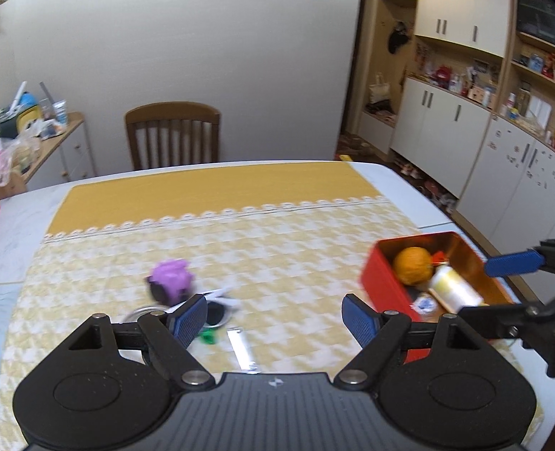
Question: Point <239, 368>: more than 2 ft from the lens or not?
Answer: no

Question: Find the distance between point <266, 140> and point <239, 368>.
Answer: 3.9 ft

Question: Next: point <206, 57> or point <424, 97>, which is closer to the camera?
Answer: point <206, 57>

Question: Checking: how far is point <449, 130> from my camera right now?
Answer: 5.9 ft

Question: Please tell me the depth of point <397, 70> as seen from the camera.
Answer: 8.1 ft

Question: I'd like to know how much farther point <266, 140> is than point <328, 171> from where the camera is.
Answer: 2.3 ft

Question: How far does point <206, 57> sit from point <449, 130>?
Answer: 6.3 ft

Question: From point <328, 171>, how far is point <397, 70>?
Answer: 9.2 ft

